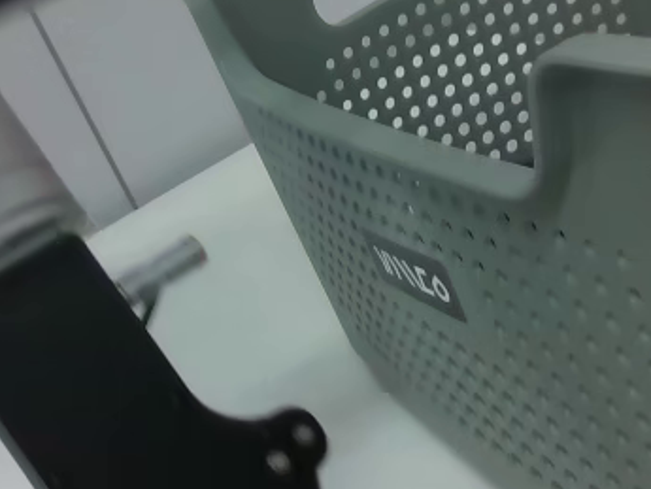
(1) Along the viewing direction, how far away is the spot at pixel [189, 134]?
A) 16.9 centimeters
B) 79.7 centimeters
C) 28.3 centimeters
D) 47.5 centimeters
Solution: B
(2) Checking: how far is the spot at pixel [268, 382] from my camera right now?
A) 29.1 centimeters
B) 96.7 centimeters
C) 176.3 centimeters
D) 53.1 centimeters
Solution: D
(3) I want to know how far the spot at pixel [116, 167] is from the camera.
A) 36.3 centimeters
B) 78.3 centimeters
Solution: B
(4) What's the distance from my viewpoint to the spot at pixel [550, 176]?
A) 15.2 centimeters
B) 24.6 centimeters
Solution: B
